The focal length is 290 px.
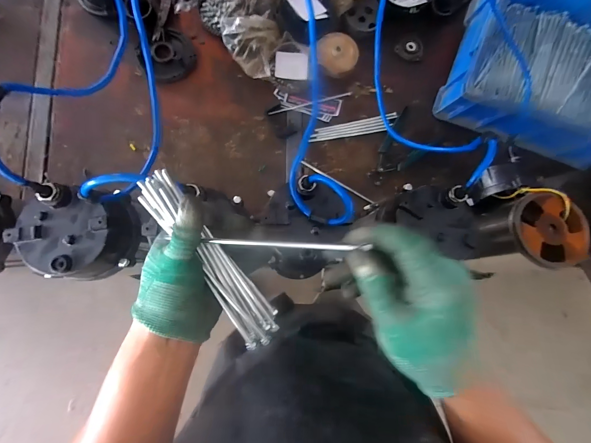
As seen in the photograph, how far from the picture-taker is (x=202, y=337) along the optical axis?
0.931 feet

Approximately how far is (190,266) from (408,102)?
62.1 cm

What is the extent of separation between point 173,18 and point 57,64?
10.06 inches

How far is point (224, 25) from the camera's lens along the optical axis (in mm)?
611

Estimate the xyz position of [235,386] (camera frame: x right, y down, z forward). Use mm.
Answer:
(-58, 160, 282)

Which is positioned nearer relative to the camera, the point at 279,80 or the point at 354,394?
the point at 354,394

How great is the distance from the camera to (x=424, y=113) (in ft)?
2.221

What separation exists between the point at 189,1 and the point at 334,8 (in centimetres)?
31.6

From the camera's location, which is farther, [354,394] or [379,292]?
[354,394]

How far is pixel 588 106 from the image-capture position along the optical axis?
0.649 metres

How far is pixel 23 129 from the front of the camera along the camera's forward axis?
59.1 centimetres

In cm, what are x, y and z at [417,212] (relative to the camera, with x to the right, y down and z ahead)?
(16.1, -1.2, 38.6)

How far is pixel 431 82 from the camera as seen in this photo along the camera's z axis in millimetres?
674

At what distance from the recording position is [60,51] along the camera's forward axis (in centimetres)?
60.4

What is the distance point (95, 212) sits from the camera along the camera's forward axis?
35.7cm

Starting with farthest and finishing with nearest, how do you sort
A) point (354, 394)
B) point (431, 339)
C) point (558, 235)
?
point (558, 235)
point (354, 394)
point (431, 339)

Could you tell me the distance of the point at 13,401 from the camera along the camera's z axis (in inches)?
49.87

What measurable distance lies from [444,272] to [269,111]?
0.535m

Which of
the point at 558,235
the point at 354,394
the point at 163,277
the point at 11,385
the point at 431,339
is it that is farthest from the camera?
the point at 11,385

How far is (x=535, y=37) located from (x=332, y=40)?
43.5 centimetres

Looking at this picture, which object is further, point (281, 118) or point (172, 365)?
point (281, 118)

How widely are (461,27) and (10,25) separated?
38.83 inches

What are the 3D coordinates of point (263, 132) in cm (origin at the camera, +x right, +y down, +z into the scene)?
(-6.8, -19.3, 63.6)
